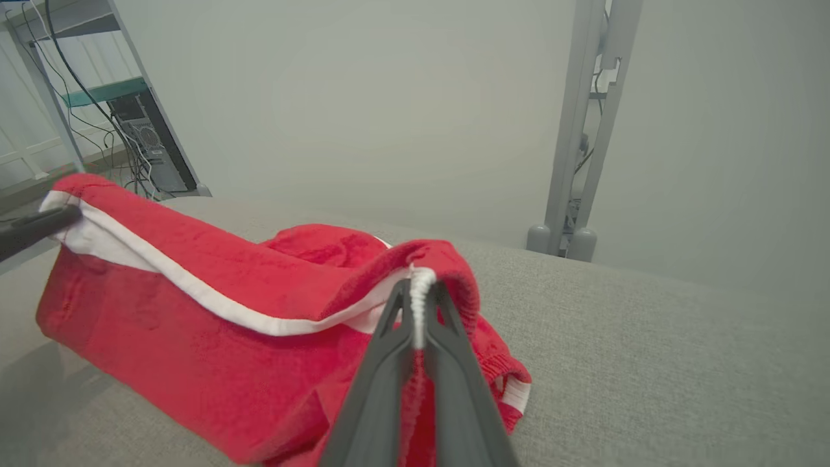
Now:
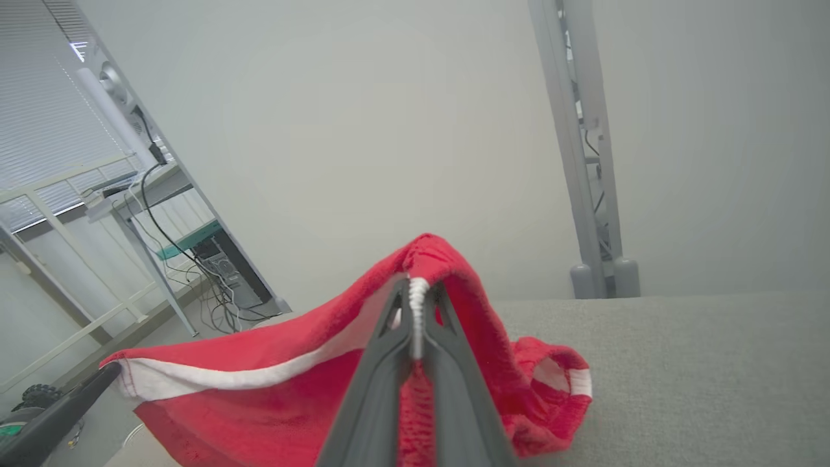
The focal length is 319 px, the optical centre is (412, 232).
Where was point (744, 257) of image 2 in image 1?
[698, 257]
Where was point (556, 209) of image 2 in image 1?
[535, 158]
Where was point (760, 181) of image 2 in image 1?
[750, 184]
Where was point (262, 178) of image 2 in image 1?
[203, 27]
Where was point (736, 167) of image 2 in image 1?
[734, 161]
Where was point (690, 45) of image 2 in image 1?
[749, 3]
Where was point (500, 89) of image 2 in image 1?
out of view
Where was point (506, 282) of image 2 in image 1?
[457, 225]
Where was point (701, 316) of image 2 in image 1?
[670, 296]
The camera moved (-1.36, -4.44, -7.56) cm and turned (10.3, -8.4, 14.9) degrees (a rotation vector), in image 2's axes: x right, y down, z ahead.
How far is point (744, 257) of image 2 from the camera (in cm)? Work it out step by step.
Match in image 1: (698, 257)
Lens distortion: too large to triangulate
Depth ≈ 47.3 cm
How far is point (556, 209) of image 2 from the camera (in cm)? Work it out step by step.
Match in image 1: (535, 158)
Lens distortion: small
Without the rotation = (535, 158) rotated by (-10.3, 8.4, -14.9) degrees = (569, 177)
Disparity in y = 177 - 209 = -32 px
Pixels from centre = 177 - 232 = -55 px
Depth = (focal length × move down - pixels from centre × move ahead) / disparity = (319 × (-4.44) - (-55) × (-7.56)) / (-32) = (-1416.36 - 415.8) / (-32) = -1832.16 / (-32) = 57.3 cm
